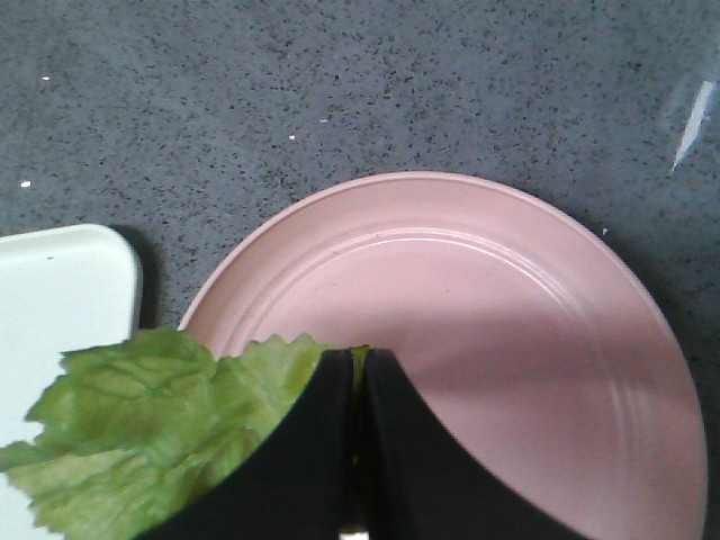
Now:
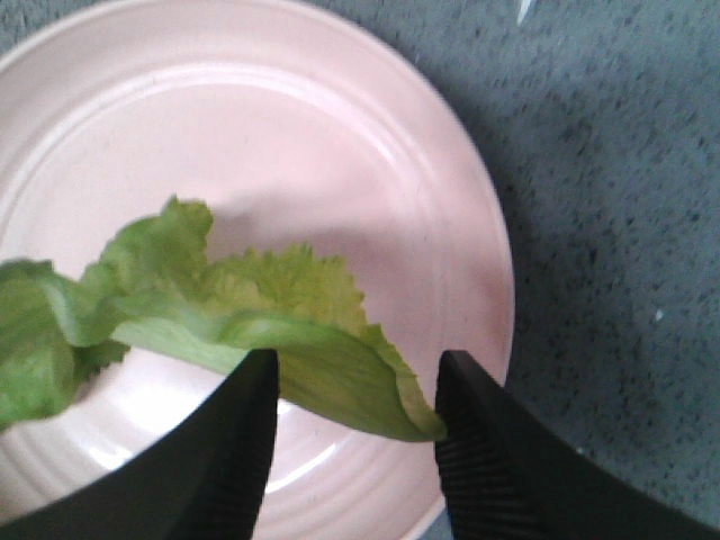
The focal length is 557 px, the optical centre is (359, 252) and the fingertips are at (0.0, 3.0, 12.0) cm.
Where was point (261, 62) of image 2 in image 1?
[467, 229]
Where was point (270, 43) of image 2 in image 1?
[477, 214]
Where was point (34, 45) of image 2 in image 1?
[299, 207]
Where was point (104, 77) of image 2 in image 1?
[340, 232]
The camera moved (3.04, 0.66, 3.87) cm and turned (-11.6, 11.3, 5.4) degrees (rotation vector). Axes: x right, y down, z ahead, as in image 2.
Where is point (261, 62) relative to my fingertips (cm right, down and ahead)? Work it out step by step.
In image 1: (467, 229)
Lens distortion: small
With the camera's turn undone = (467, 229) rotated by (11.6, -11.3, -5.4) degrees = (349, 110)
Disparity in x = 349 - 261 = 88 px
Pixels from centre = 349 - 359 = -10 px
Depth = (focal length · move right - pixels from centre · move ahead) / disparity = (557 · 3.04 - (-10) · 3.87) / 88 = (1693.28 - (-38.7)) / 88 = 1731.98 / 88 = 19.7 cm
Right of the camera = (x - centre x) · depth / focal length = (261 - 359) · 19.7 / 557 = -3.5 cm
Down from the camera = (y - centre y) · depth / focal length = (62 - 252) · 19.7 / 557 = -6.7 cm
From the fingertips = (right, down, depth) - fingertips = (-3.5, -6.7, 19.7) - (0.0, 3.0, 12.0) = (-3.5, -9.7, 7.7) cm
Is that point where the fingertips would close? no
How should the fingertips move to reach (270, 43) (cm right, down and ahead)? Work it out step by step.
In image 1: (477, 214)
Lens distortion: small
With the camera's turn undone = (477, 214) rotated by (11.6, -11.3, -5.4) degrees = (358, 93)
Disparity in x = 358 - 270 = 88 px
Pixels from centre = 358 - 359 = -1 px
Depth = (focal length · move right - pixels from centre · move ahead) / disparity = (557 · 3.04 - (-1) · 3.87) / 88 = (1693.28 - (-3.87)) / 88 = 1697.15 / 88 = 19.3 cm
Right of the camera = (x - centre x) · depth / focal length = (270 - 359) · 19.3 / 557 = -3.1 cm
Down from the camera = (y - centre y) · depth / focal length = (43 - 252) · 19.3 / 557 = -7.2 cm
From the fingertips = (right, down, depth) - fingertips = (-3.1, -7.2, 19.3) - (0.0, 3.0, 12.0) = (-3.1, -10.2, 7.3) cm
Is that point where the fingertips would close? no
